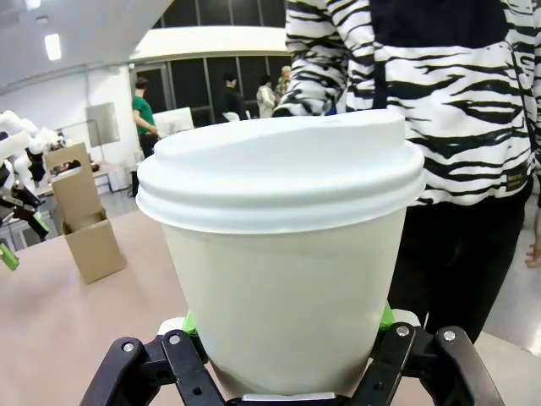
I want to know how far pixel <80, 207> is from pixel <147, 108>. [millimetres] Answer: 3846
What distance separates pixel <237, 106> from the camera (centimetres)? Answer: 451.3
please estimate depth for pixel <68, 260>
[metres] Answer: 0.540
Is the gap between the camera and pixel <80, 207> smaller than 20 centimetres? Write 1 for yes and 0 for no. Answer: 0
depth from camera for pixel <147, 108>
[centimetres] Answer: 383.3
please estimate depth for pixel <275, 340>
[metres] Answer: 0.082
